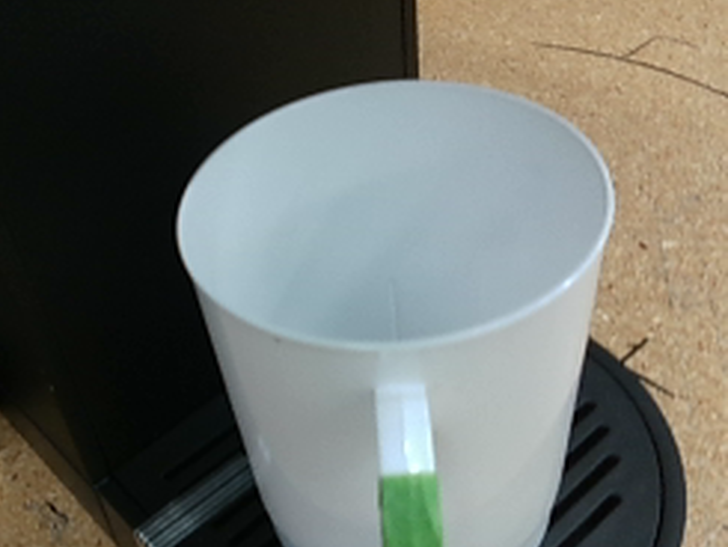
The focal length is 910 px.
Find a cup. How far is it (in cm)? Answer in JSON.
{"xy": [390, 236], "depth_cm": 19.9}
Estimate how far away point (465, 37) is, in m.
0.414
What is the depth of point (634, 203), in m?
0.315
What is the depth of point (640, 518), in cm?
19.7
